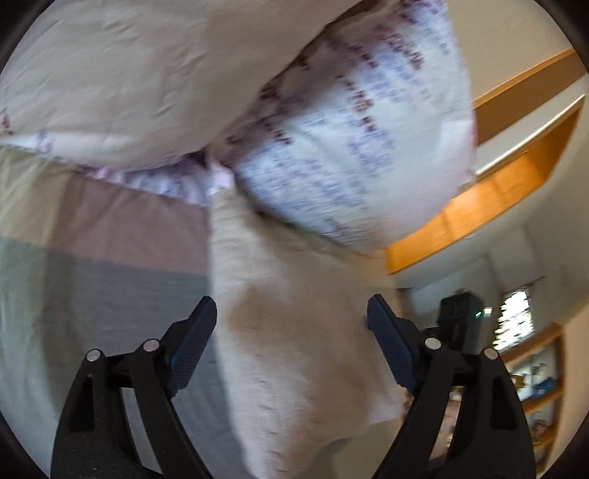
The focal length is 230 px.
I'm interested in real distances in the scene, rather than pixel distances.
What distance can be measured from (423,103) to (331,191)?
0.150 metres

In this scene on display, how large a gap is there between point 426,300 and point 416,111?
10.257 feet

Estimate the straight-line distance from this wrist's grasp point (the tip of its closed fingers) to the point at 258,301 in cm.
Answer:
7.5

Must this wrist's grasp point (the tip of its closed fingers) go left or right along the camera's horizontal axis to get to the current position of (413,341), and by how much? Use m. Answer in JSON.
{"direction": "right", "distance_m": 0.048}

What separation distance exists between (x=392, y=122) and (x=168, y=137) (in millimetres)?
201

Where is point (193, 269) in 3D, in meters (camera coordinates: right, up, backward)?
(-0.077, -0.020, -0.161)

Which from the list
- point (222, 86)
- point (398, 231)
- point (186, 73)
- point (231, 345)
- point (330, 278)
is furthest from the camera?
point (398, 231)

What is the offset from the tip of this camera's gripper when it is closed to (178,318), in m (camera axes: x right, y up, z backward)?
(-0.078, -0.017, -0.004)

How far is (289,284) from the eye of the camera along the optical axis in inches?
9.42

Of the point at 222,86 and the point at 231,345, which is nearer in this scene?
the point at 222,86

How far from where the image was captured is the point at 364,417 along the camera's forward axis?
221 mm

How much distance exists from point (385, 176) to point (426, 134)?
0.074m

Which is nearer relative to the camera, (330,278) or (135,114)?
(135,114)

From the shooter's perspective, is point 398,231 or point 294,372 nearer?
point 294,372

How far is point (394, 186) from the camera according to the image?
0.264m

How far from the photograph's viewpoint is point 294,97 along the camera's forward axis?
0.561 feet

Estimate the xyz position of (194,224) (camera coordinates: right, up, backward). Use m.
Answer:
(-0.084, 0.016, -0.180)

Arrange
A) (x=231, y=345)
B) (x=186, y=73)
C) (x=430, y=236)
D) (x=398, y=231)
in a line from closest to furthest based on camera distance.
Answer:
1. (x=186, y=73)
2. (x=231, y=345)
3. (x=398, y=231)
4. (x=430, y=236)

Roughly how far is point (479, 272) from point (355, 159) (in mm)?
3185

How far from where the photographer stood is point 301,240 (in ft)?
0.973

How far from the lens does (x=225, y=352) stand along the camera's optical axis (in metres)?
0.149

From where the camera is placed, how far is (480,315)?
0.201 m

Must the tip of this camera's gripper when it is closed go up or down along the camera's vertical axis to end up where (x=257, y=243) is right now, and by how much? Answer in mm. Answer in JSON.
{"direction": "up", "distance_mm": 35}

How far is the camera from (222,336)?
154 millimetres

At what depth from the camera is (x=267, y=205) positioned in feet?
0.848

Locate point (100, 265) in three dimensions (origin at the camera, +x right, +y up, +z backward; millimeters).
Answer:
(-121, -14, -103)

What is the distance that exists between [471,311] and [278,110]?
1.016 ft
